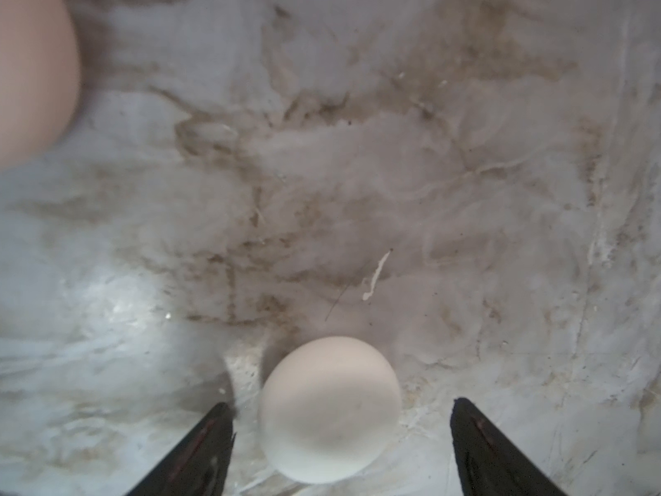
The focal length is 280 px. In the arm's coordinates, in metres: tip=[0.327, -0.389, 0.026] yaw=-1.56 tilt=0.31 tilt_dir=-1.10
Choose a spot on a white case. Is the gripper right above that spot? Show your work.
White case: at (329, 433)
Where the gripper would land: (337, 423)
Gap right in the image ~ -0.005 m
Gap up in the image ~ 0.004 m
Image right, in the arm's axes = (cos(yaw), sin(yaw)) = (cos(-1.56), sin(-1.56)) = (0.011, -1.000)
Image up, in the arm's axes = (-sin(yaw), cos(yaw)) = (1.000, 0.011)
Move = gap right * image right + gap up * image up = -0.005 * (0.011, -1.000) + 0.004 * (1.000, 0.011) = (0.004, 0.005) m
New position = tip + move = (0.327, -0.389) + (0.004, 0.005) = (0.331, -0.384) m
Length of the move = sqrt(0.004**2 + 0.005**2) = 0.006 m
Lined up (within 0.02 m)? 0.006 < 0.02, so yes
